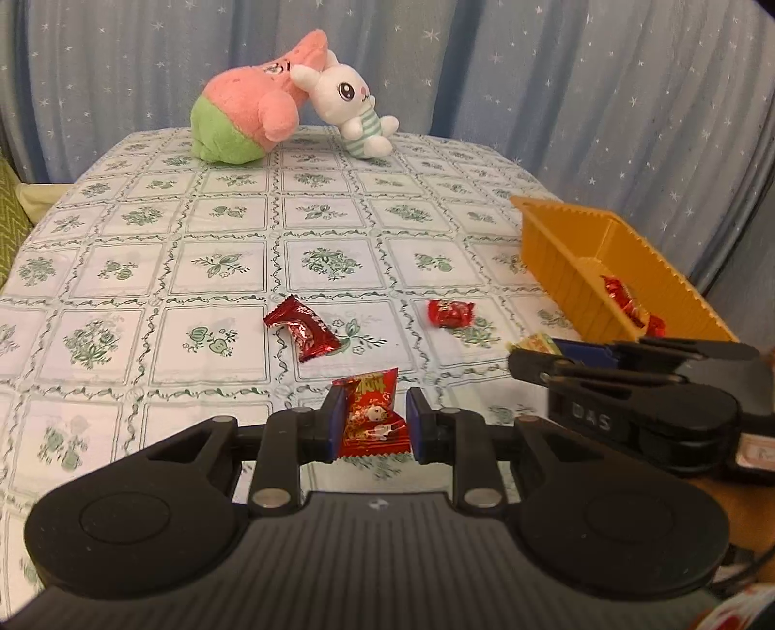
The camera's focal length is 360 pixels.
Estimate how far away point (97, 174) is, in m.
0.388
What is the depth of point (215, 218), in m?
0.342
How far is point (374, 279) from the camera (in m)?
0.318
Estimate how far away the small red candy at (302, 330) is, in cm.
26.2
